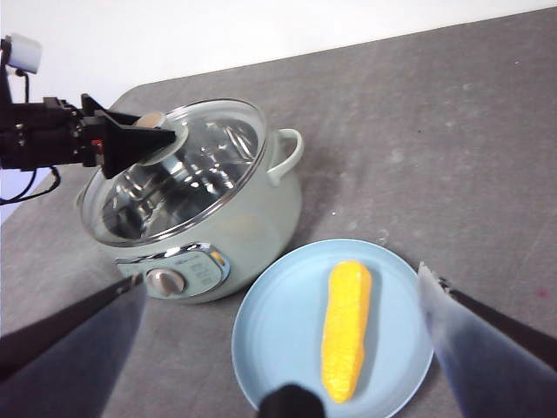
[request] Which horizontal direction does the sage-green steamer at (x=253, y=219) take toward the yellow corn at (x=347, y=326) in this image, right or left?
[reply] right
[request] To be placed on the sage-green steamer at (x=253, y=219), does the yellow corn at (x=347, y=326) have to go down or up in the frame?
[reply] up
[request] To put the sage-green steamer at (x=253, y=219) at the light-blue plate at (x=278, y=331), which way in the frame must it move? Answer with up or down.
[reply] down
